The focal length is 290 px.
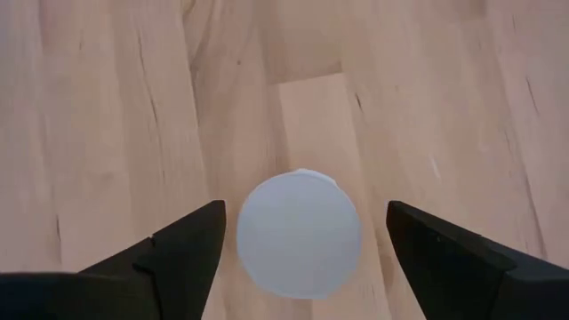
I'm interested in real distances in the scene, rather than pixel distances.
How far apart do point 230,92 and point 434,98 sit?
4.77 inches

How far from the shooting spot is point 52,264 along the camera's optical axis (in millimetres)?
169

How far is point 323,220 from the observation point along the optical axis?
10.1cm

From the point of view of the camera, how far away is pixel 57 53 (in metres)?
0.181

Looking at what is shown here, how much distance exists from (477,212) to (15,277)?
0.634 feet

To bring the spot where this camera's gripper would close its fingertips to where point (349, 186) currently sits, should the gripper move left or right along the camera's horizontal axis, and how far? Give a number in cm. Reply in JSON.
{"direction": "right", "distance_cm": 2.8}

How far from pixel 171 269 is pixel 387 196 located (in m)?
0.132

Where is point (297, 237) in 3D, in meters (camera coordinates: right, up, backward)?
(0.005, -0.026, -0.101)

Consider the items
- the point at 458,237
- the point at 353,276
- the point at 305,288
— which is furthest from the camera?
the point at 353,276

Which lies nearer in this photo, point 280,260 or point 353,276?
point 280,260

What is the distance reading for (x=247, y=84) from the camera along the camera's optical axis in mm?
174

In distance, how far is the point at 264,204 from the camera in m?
0.103

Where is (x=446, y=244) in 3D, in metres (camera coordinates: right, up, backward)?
(0.042, -0.021, -0.074)

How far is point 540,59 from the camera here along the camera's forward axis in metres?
0.170

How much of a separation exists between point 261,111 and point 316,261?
10.0cm

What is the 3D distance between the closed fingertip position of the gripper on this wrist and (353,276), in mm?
76

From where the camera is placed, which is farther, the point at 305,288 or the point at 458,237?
the point at 305,288

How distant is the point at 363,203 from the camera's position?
166mm

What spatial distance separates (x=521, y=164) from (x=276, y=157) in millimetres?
142

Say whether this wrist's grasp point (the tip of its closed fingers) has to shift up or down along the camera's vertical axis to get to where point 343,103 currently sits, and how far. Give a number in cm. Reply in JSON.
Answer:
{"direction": "up", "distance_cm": 5.4}

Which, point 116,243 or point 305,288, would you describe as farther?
point 116,243

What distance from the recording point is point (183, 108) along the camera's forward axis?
0.175 m

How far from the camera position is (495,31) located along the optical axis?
0.564 ft

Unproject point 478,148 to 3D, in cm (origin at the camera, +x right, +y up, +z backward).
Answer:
(11.4, 0.8, -16.6)

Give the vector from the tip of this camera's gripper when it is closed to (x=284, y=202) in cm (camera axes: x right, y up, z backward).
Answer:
(-1.0, 0.5, 0.7)

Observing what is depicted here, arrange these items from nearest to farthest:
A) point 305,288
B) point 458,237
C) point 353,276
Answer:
point 458,237, point 305,288, point 353,276

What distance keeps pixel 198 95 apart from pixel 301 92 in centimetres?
6.2
